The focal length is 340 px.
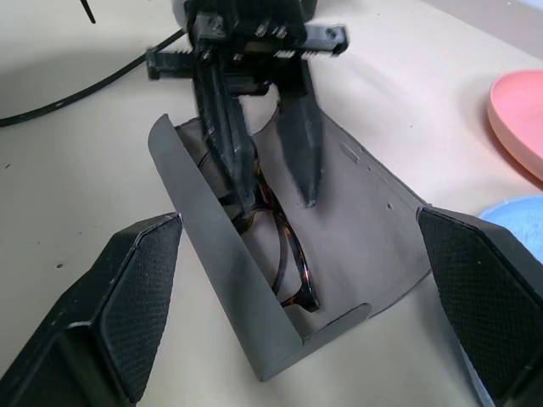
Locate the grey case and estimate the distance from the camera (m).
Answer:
[356, 246], 0.190 m

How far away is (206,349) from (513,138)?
10.87 inches

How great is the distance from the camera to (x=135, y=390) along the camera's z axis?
67 millimetres

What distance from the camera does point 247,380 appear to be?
14.4 centimetres

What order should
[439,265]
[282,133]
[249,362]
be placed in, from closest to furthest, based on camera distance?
[439,265] → [249,362] → [282,133]

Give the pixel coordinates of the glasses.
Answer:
(283, 259)

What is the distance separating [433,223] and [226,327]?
0.105 meters

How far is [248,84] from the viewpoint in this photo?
0.184 m

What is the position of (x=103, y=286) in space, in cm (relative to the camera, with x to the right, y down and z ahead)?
(-3.1, 1.5, 6.2)

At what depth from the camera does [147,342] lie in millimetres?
73

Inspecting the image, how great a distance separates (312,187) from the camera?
0.591ft

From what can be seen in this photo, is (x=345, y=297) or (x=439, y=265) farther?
(x=345, y=297)

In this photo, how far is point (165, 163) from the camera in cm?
18.7

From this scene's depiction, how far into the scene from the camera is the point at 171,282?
9.2 cm

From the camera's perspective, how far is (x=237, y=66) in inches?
6.92

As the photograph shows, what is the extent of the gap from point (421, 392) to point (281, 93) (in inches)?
6.48

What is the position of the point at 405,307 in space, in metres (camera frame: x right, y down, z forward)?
(0.071, 0.054, 0.173)

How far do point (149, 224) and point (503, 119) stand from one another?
0.339 m

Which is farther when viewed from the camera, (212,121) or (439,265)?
(212,121)
